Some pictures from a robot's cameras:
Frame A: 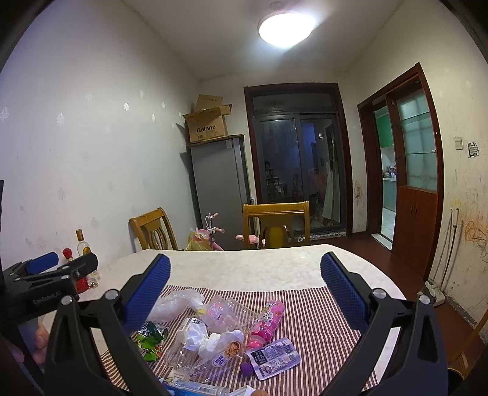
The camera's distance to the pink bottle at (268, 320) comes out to 1.2 ft.
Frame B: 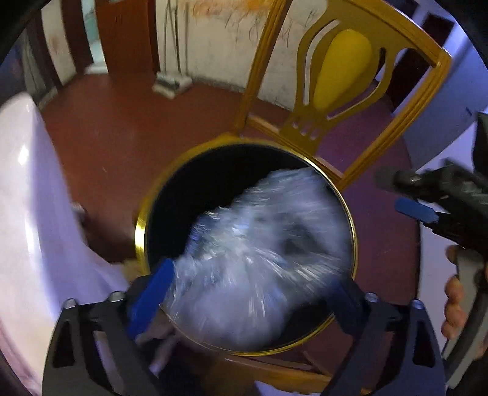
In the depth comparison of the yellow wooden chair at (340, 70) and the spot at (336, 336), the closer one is the yellow wooden chair at (340, 70).
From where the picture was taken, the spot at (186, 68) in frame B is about 3.8 ft away.
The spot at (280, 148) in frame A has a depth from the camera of 9.0 ft.
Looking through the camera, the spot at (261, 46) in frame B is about 1.1 ft away.
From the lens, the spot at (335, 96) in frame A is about 7.8 ft away.
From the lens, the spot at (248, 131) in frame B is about 2.0 ft away.
